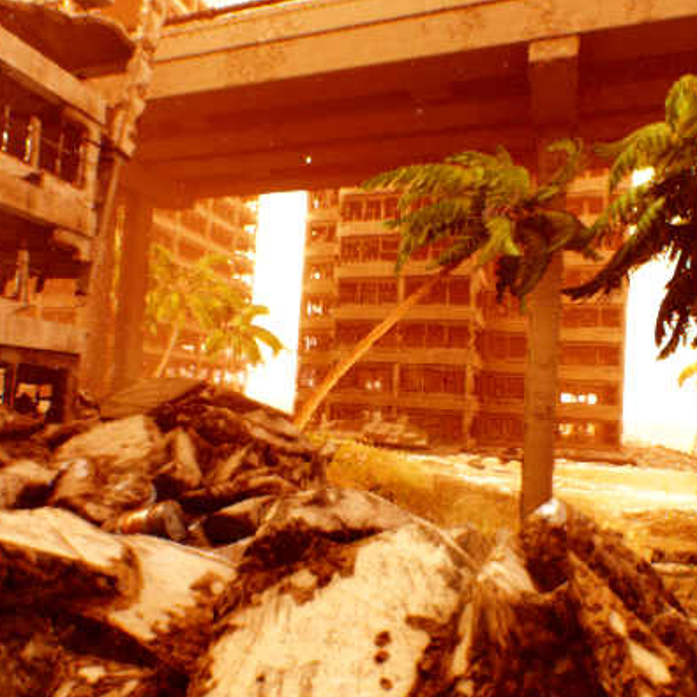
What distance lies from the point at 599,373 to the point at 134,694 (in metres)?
45.1

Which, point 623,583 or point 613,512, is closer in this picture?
point 623,583

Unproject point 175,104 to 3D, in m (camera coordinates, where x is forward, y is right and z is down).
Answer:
(26.71, -7.93, -11.09)

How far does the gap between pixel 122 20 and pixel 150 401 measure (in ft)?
184

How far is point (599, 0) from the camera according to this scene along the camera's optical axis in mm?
19683

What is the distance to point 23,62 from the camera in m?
12.9

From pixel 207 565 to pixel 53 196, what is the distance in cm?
1160

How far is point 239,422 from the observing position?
11840 mm

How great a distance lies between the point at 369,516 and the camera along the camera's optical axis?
14.7 ft

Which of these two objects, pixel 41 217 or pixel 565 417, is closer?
pixel 41 217

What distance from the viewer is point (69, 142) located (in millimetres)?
15907

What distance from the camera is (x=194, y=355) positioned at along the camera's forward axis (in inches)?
2312

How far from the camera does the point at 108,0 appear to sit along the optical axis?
1526 cm

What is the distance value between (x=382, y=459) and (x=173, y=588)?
20.4 metres

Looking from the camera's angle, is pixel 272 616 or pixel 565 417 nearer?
pixel 272 616

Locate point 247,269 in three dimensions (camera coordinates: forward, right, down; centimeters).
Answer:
(6845, -1200, -926)

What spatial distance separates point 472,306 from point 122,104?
25828 millimetres

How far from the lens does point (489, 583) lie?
3064mm

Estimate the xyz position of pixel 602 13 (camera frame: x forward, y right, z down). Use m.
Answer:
(19.68, 8.62, -11.27)

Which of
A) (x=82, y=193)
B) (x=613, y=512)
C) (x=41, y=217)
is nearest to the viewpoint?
(x=41, y=217)

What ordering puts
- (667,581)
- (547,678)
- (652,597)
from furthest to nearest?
(667,581) > (652,597) > (547,678)

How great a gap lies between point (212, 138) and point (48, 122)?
15.3 meters

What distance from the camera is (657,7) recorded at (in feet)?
62.6
